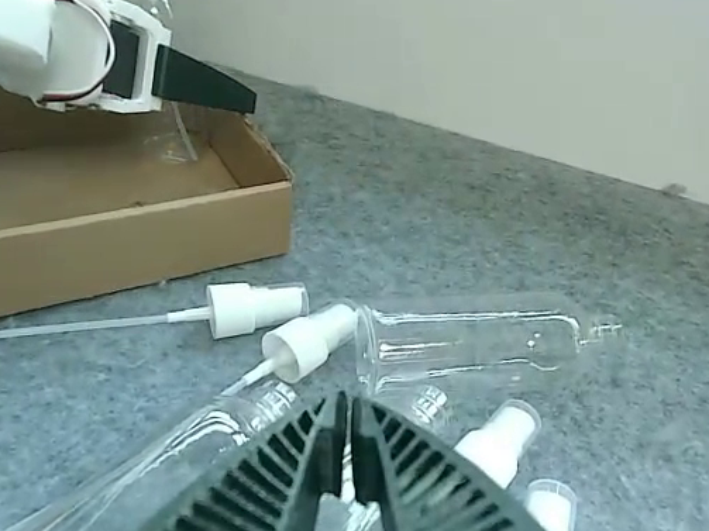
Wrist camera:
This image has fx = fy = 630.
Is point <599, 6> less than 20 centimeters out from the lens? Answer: No
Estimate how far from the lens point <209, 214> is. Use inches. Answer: That's 11.2 inches.
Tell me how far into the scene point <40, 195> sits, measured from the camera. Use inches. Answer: I'd estimate 13.6 inches.
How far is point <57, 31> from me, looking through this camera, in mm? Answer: Somewhere near 265 millimeters.
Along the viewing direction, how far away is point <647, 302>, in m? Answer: Somewhere near 0.315 meters.
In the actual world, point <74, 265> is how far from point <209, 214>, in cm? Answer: About 5.8 centimeters.
